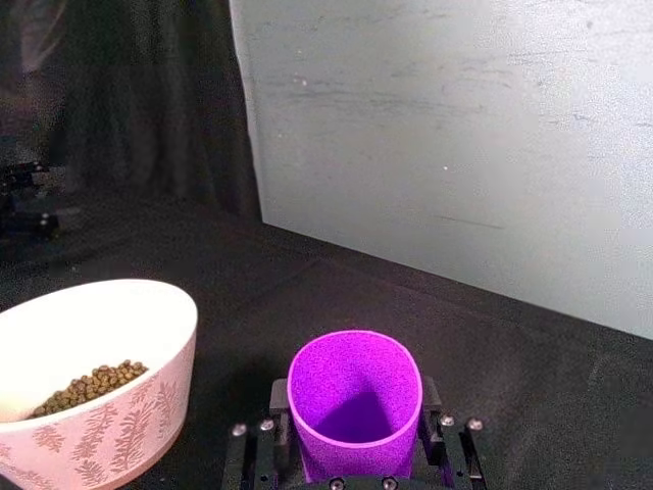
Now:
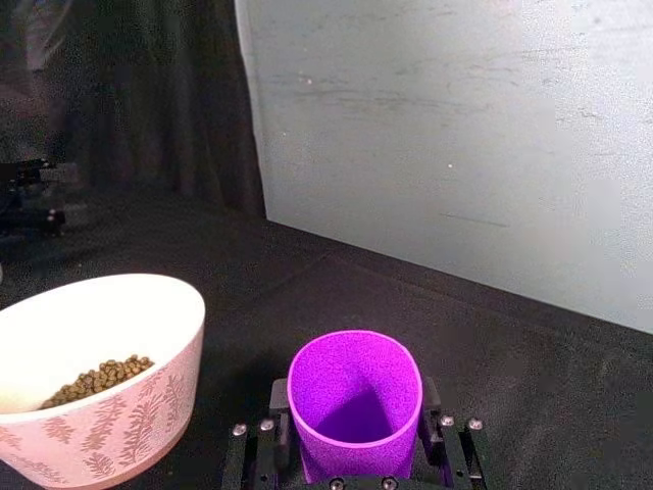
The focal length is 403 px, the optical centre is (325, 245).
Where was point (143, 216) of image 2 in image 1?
[137, 219]
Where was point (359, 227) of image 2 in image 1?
[354, 228]
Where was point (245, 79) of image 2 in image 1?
[240, 80]
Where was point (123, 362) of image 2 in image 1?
[116, 368]
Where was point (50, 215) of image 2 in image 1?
[43, 220]
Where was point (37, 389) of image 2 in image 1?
[28, 396]
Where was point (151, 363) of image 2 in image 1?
[144, 369]
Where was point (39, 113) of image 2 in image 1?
[32, 115]
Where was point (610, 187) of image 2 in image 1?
[603, 189]
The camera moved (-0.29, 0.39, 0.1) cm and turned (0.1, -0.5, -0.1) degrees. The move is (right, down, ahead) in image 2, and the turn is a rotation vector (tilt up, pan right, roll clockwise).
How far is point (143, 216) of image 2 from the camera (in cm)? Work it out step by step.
Match in image 1: (137, 219)
Lens distortion: small
Without the rotation = (137, 219) rotated by (-0.1, 0.5, 0.1) degrees = (141, 219)
Parallax in y = 219 - 216 = 3 px, too small to triangulate
Depth ≈ 62.4 cm
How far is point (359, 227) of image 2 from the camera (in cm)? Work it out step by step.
Match in image 1: (354, 228)
Lens distortion: small
Without the rotation = (354, 228) rotated by (-0.1, 0.5, 0.1) degrees = (358, 229)
Parallax in y = 229 - 227 = 2 px, too small to triangulate
Depth ≈ 85.8 cm
